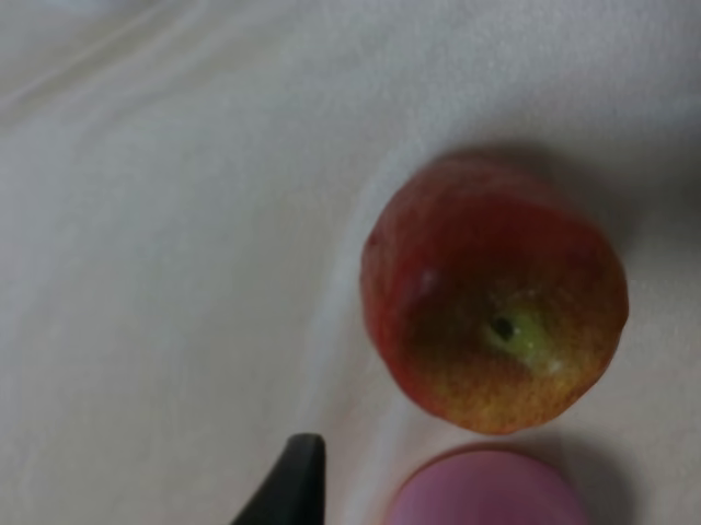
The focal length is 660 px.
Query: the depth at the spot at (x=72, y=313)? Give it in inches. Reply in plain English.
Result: From the viewpoint of this photo, the spot at (x=72, y=313) is 9.4 inches away.
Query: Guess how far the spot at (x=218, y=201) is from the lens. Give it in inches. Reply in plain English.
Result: Looking through the camera, the spot at (x=218, y=201) is about 8.9 inches away.
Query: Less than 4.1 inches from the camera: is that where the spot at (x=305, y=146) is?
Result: No
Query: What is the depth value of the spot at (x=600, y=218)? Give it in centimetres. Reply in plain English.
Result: Relative to the camera, the spot at (x=600, y=218) sits at a depth of 23.0 centimetres.
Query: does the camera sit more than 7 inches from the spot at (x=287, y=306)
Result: Yes
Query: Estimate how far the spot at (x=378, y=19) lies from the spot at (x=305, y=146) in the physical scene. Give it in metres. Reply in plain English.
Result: Straight-line distance, the spot at (x=305, y=146) to the spot at (x=378, y=19): 0.046 metres.
